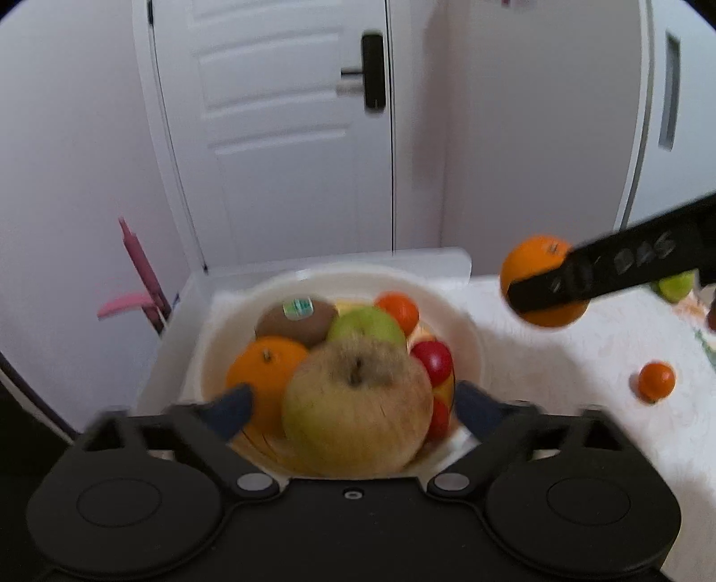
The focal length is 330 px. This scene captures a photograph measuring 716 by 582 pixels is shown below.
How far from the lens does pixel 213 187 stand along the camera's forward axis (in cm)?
104.0

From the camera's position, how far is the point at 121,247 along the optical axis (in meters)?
0.754

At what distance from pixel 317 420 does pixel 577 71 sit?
1.985ft

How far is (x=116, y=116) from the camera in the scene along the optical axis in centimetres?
65.3

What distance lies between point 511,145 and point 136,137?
1.054 m

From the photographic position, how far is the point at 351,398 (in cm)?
12.7

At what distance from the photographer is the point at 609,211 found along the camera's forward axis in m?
0.373

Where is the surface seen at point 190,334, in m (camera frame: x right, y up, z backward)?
(-0.139, -0.021, -0.261)

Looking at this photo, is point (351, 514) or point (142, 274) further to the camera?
point (142, 274)

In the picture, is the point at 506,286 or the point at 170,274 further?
the point at 170,274

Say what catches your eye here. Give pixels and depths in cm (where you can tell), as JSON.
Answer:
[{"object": "patterned white worktop", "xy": [560, 358], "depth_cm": 23.9}, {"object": "green apple", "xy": [367, 325], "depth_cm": 20.5}, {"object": "red fruit", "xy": [434, 361], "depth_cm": 21.3}, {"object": "small tangerine", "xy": [398, 309]}, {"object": "green sticker", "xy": [298, 307], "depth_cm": 23.8}, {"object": "big russet yellow-brown apple", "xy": [358, 405], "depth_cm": 12.5}]

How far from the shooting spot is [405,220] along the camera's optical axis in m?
1.200

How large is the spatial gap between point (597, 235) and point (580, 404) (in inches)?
13.87

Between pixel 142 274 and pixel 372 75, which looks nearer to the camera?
pixel 142 274

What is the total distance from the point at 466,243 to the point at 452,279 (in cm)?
76.2

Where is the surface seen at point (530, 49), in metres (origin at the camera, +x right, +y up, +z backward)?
(0.344, 0.504, -0.427)

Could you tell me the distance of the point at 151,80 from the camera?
0.741 metres

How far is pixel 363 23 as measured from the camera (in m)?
0.735
